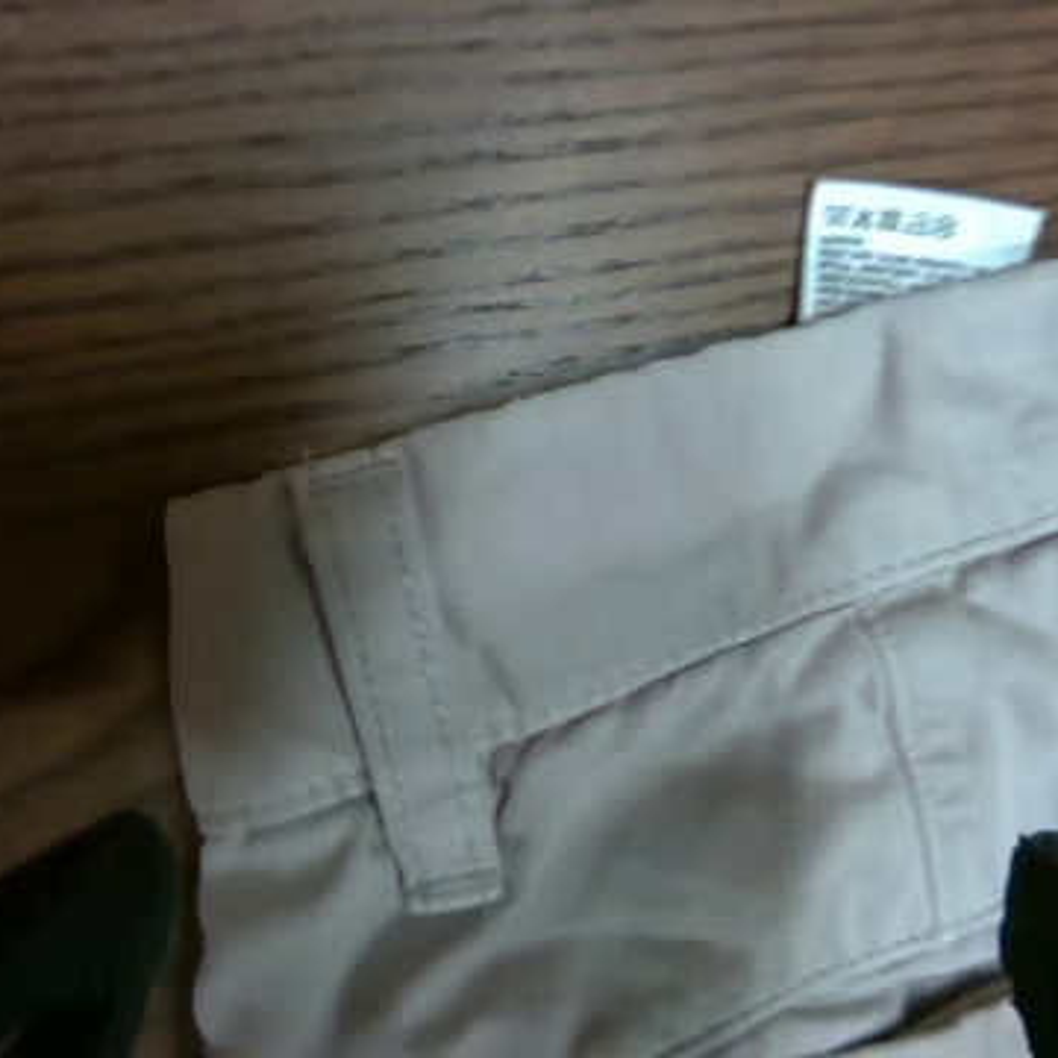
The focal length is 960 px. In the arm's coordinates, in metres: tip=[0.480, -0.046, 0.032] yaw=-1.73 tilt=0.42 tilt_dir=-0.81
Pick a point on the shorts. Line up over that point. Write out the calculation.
Shorts: pixel (997, 559)
Going straight down, the gripper lands at: (514, 738)
Gap right in the picture ~ 0.076 m
Gap up in the picture ~ 0.022 m
Picture right, in the arm's axes = (cos(yaw), sin(yaw)) = (cos(-1.73), sin(-1.73)) = (-0.159, -0.987)
Picture up, in the arm's axes = (-sin(yaw), cos(yaw)) = (0.987, -0.159)
Move = gap right * picture right + gap up * picture up = 0.076 * (-0.159, -0.987) + 0.022 * (0.987, -0.159) = (0.010, -0.079) m
New position = tip + move = (0.480, -0.046) + (0.010, -0.079) = (0.490, -0.125) m
Length of the move = sqrt(0.010**2 + (-0.079)**2) = 0.080 m
Lined up already (within 0.02 m)? 0.080 >= 0.02, so no
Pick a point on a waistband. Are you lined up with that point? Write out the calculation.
Waistband: pixel (445, 586)
Going straight down, the gripper lands at: (514, 738)
Gap right in the picture ~ -0.010 m
Gap up in the picture ~ 0.022 m
Picture right, in the arm's axes = (cos(yaw), sin(yaw)) = (cos(-1.73), sin(-1.73)) = (-0.159, -0.987)
Picture up, in the arm's axes = (-sin(yaw), cos(yaw)) = (0.987, -0.159)
Move = gap right * picture right + gap up * picture up = -0.010 * (-0.159, -0.987) + 0.022 * (0.987, -0.159) = (0.023, 0.006) m
New position = tip + move = (0.480, -0.046) + (0.023, 0.006) = (0.503, -0.040) m
Length of the move = sqrt(0.023**2 + 0.006**2) = 0.024 m
Lined up (within 0.02 m)? 0.024 >= 0.02, so no
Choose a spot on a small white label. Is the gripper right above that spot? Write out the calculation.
Small white label: pixel (900, 239)
Going straight down, the gripper lands at: (514, 738)
Gap right in the picture ~ 0.056 m
Gap up in the picture ~ 0.070 m
Picture right, in the arm's axes = (cos(yaw), sin(yaw)) = (cos(-1.73), sin(-1.73)) = (-0.159, -0.987)
Picture up, in the arm's axes = (-sin(yaw), cos(yaw)) = (0.987, -0.159)
Move = gap right * picture right + gap up * picture up = 0.056 * (-0.159, -0.987) + 0.070 * (0.987, -0.159) = (0.060, -0.066) m
New position = tip + move = (0.480, -0.046) + (0.060, -0.066) = (0.540, -0.112) m
Length of the move = sqrt(0.060**2 + (-0.066)**2) = 0.089 m
Lined up (within 0.02 m)? 0.089 >= 0.02, so no
